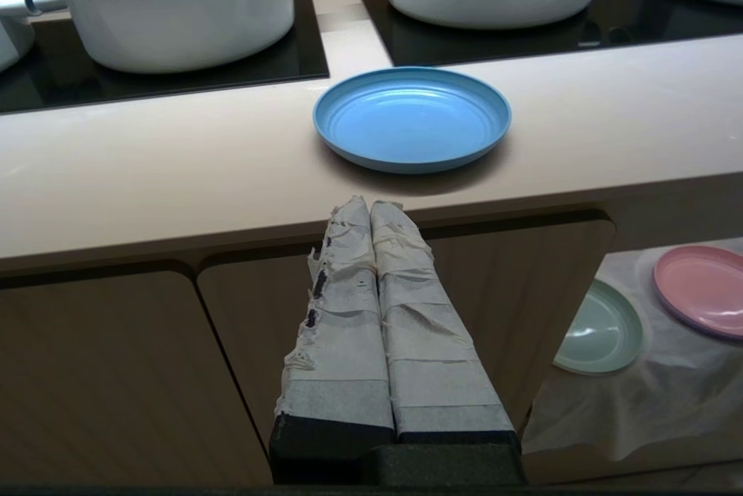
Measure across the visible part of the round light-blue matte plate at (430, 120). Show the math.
Actual span ≈ 19.4 cm
Edge pixels: (314, 120), (510, 120)
Apparent span = 510 - 314 = 196 px
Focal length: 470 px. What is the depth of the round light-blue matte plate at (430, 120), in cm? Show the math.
Distance from the camera = focal length × actual span / apparent span = 470 × 19.4 / 196 = 46.5 cm
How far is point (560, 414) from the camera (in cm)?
75.6
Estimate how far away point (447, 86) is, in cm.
52.8
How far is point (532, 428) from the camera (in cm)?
77.5
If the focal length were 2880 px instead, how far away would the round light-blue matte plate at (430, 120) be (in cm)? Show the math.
Distance from the camera = focal length × actual span / apparent span = 2880 × 19.4 / 196 = 285.1 cm
